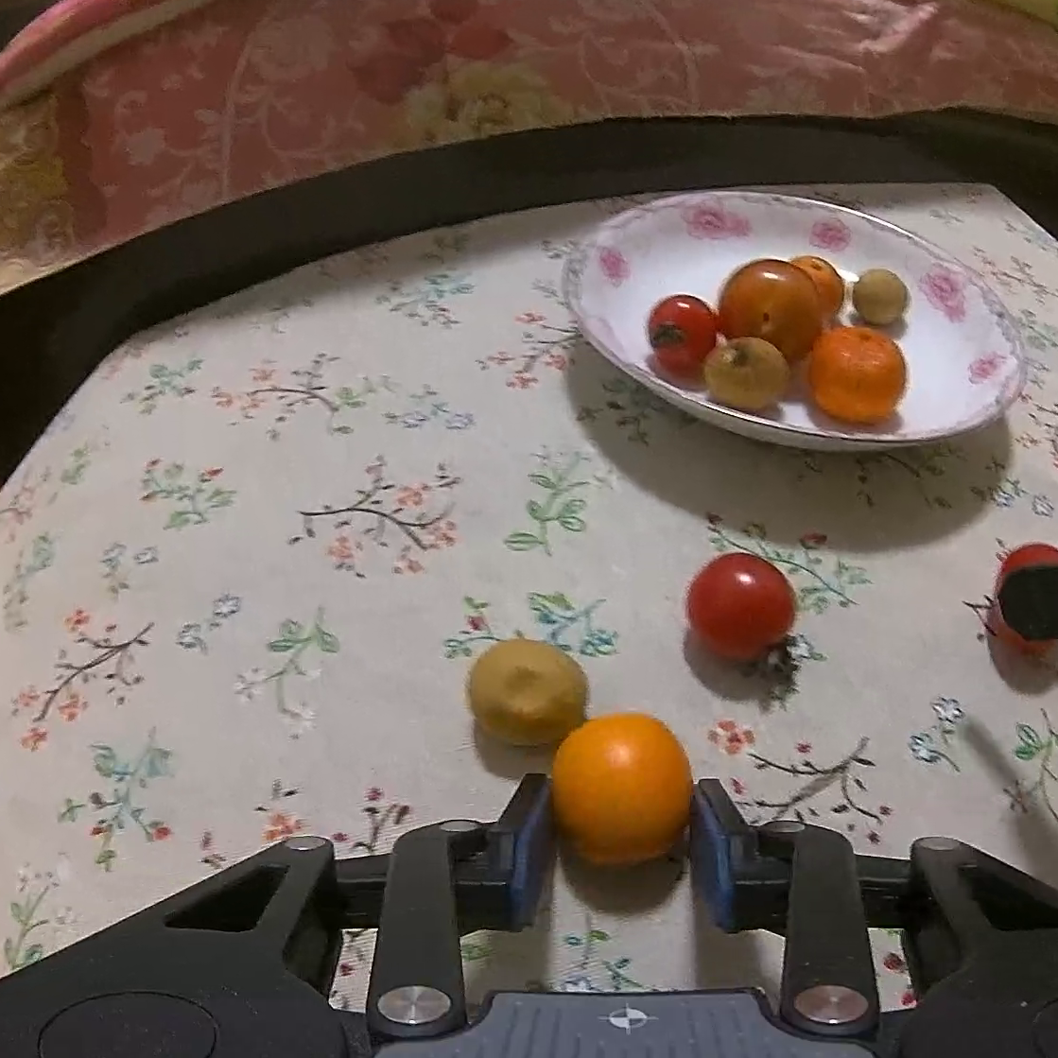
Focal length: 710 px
### Please work out how wide the red cherry tomato at <741, 601> is. Report lengths in cm. A rough figure will do.
3 cm

### As seen in the photo, which lies farther from the camera: the pink-flowered white plate at <684, 243> or the red cherry tomato at <741, 601>?
The pink-flowered white plate

### Next, the distance between the pink-flowered white plate at <684, 243> and the red cherry tomato at <741, 601>. Report lengths in cm. A rough figure will do.
20 cm

